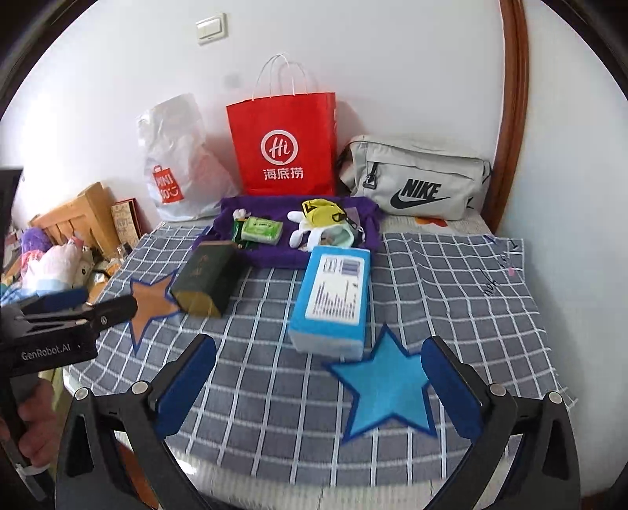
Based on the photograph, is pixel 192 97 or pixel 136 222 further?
pixel 136 222

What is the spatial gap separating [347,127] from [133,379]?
705 mm

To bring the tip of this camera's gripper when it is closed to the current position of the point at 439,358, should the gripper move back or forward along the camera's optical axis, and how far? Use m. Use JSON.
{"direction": "back", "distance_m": 0.038}

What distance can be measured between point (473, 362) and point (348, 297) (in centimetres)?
20.3

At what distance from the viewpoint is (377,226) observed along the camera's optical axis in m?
0.481

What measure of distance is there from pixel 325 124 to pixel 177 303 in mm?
444

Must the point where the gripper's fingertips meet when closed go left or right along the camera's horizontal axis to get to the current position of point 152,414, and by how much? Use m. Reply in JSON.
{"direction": "left", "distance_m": 0.056}

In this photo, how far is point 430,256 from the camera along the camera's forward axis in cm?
43.5

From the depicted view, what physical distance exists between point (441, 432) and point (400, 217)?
0.459 m

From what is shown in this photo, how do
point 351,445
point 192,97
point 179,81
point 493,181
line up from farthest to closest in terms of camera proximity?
point 493,181 → point 179,81 → point 192,97 → point 351,445

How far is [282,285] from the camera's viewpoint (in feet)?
1.305

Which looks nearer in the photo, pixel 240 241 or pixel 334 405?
pixel 334 405

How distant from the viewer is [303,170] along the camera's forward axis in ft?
1.702

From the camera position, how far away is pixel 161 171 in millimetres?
445

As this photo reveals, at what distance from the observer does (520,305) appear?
0.321 metres

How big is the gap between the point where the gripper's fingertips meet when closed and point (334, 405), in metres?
0.177

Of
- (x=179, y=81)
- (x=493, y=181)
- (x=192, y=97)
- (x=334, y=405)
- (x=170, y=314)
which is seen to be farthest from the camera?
(x=493, y=181)

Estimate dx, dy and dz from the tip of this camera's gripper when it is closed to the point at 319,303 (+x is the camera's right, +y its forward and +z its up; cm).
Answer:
(0.0, 16.7, -0.8)

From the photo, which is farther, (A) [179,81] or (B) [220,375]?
(A) [179,81]

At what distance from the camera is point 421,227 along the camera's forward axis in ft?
1.671

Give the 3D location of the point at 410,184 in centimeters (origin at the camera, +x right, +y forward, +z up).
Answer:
(20.1, 48.4, 18.2)

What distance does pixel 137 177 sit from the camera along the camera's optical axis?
26.39 inches

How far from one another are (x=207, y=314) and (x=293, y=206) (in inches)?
12.78

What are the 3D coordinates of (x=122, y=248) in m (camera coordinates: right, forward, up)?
(-0.751, 0.698, 0.070)

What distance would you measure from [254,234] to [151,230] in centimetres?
69.8

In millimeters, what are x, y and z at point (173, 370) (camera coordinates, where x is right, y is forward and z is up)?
(-56, 75, -40)

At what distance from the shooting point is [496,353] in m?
0.270
